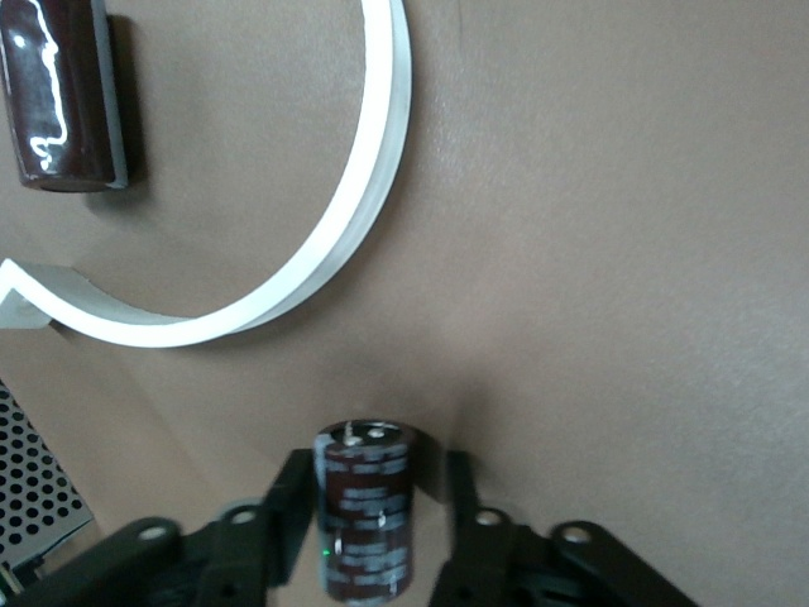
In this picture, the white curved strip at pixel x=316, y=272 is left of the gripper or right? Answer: left
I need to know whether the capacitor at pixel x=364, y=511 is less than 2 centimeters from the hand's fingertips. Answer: no
